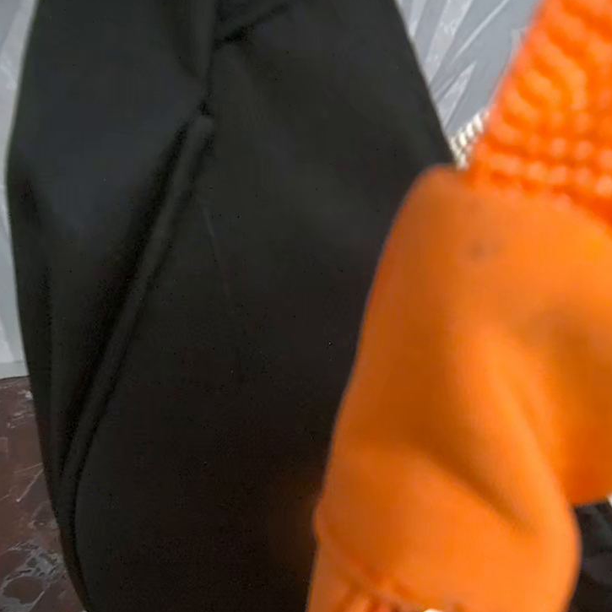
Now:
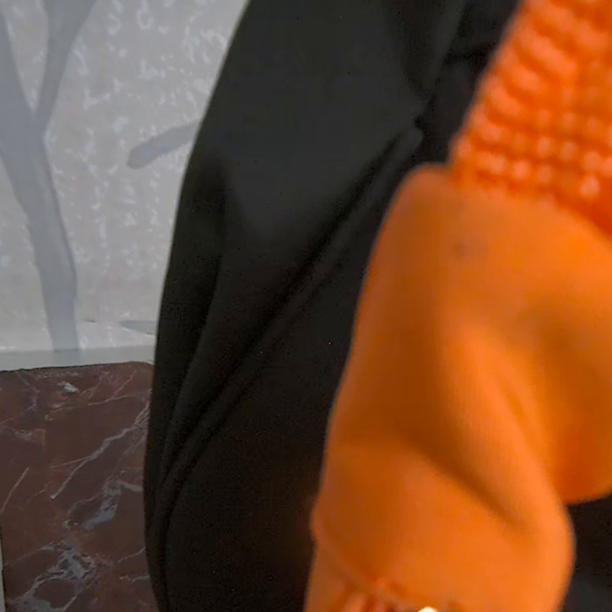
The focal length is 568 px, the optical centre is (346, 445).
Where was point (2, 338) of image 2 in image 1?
out of view
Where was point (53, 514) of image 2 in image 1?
[19, 516]
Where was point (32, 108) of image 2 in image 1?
out of view
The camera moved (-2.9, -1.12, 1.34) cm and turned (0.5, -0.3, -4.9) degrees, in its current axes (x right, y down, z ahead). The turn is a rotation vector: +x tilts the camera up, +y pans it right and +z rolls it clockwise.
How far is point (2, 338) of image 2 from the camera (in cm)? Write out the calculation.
Match in image 1: out of view, so can't triangulate
Depth by eye ~ 42.9 cm
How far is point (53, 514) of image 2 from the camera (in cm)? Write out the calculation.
Match in image 1: (19, 516)
Lens distortion: small
With the camera's turn undone = (19, 516) rotated by (-0.5, 0.3, 4.9) degrees = (18, 493)
Shift in x = 18 - 53 = -35 px
Pixels from centre = 18 - 346 = -328 px
Depth = (focal length * move right - pixels from centre * move ahead) / shift = (568 * (-2.9) - (-328) * 1.34) / (-35) = (-1647.2 - (-439.52)) / (-35) = -1207.68 / (-35) = 34.5 cm
